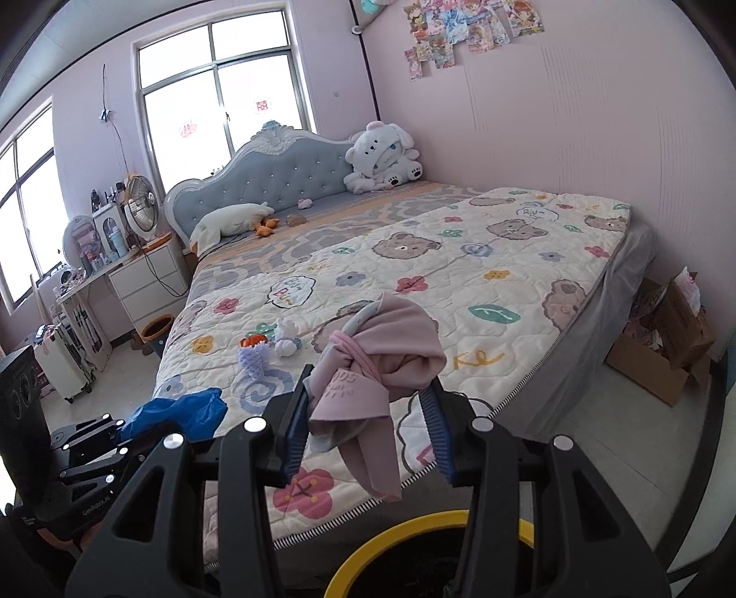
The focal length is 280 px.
Quick one: the surface at (295, 305) or the white plush toy seen at (383, 159), which is farther out from the camera?
the white plush toy seen at (383, 159)
Where in the image do you see the bed, and how far from the camera (in feet)?
(459, 258), 2.5 feet
Give the pixel coordinates of any bin.
(413, 529)
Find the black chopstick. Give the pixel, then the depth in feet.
I can't spot any black chopstick.
Give me the range from the camera to the surface at (175, 260).
about 5.5 feet
